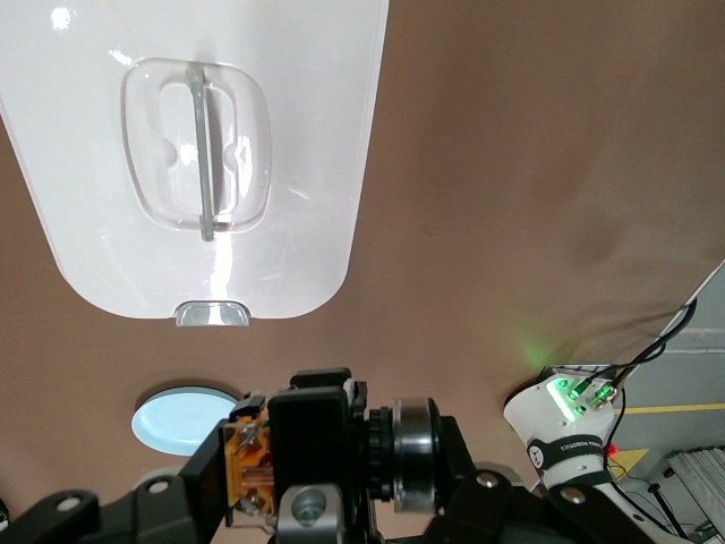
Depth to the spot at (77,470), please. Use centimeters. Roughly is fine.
Around 79 cm.
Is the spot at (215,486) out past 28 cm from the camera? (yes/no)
No.
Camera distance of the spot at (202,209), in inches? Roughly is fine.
Roughly 13 in from the viewpoint.
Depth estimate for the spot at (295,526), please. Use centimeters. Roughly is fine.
Approximately 11 cm.
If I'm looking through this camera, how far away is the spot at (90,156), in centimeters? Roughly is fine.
It's roughly 30 cm from the lens.
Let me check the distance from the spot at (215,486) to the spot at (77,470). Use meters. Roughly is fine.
My estimate is 0.87 m.
